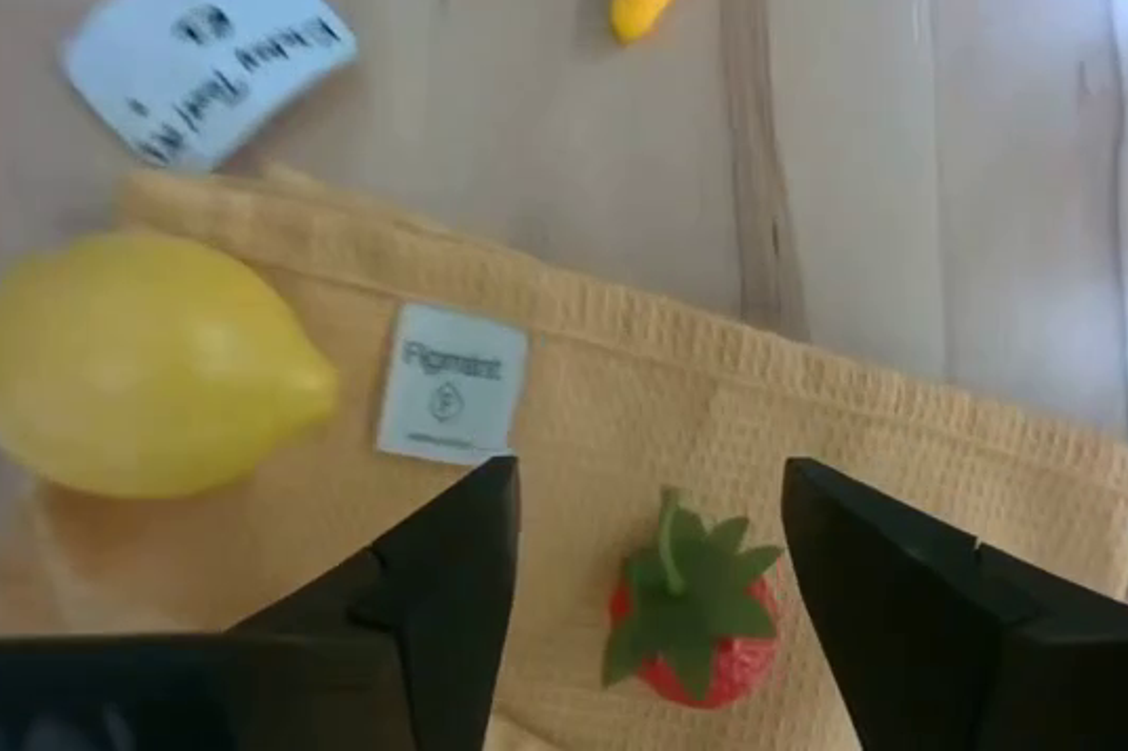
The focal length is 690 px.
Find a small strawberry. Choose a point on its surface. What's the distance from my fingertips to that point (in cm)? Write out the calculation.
Where the fingertips would meet: at (670, 485), depth: about 10.9 cm
Small strawberry: at (693, 623), depth: about 13.4 cm
Ahead = object depth - fingertip depth = 13.4 - 10.9 = 2.5 cm
Right of the fingertips: about 0.7 cm
Down from the fingertips: about 3.2 cm
Straight-line distance = sqrt(ahead^2 + right^2 + down^2) = sqrt(2.5^2 + 0.7^2 + 3.2^2) = 4.1 cm
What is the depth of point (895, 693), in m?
0.08
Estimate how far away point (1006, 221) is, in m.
0.17
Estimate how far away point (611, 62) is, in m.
0.15
